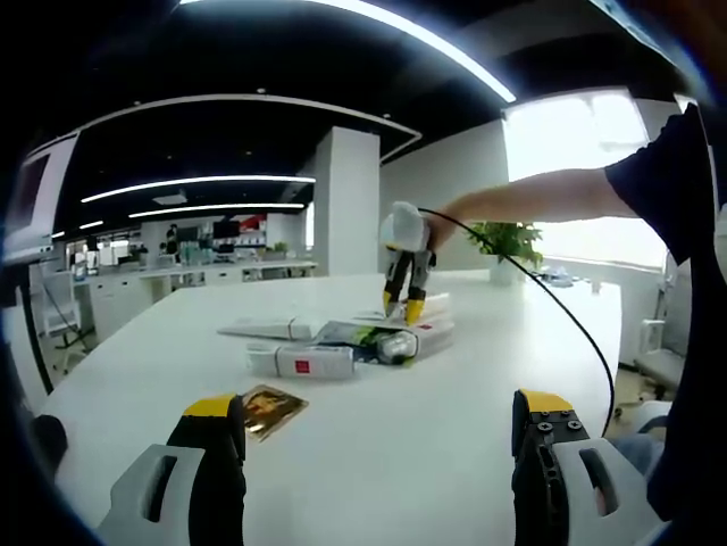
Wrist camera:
what is distance of pixel column 531, row 369 to the camera
A) 14.1 cm
B) 23.6 cm
=> B) 23.6 cm
Say how much deeper pixel column 362, row 126 sits than pixel column 557, row 317.
A) 148.0 cm
B) 237.5 cm
C) 92.2 cm
=> B) 237.5 cm
Pixel column 554, row 356 and pixel column 478, row 333: how much farther off is the second one?
A) 7.2 cm
B) 18.3 cm
C) 29.3 cm
D) 11.5 cm
=> D) 11.5 cm
Looking at this photo, what's the depth of pixel column 299, row 180?
A) 210.9 cm
B) 99.3 cm
C) 448.3 cm
=> C) 448.3 cm
Looking at this photo, what's the depth of pixel column 514, row 188?
A) 31.3 cm
B) 17.3 cm
=> A) 31.3 cm
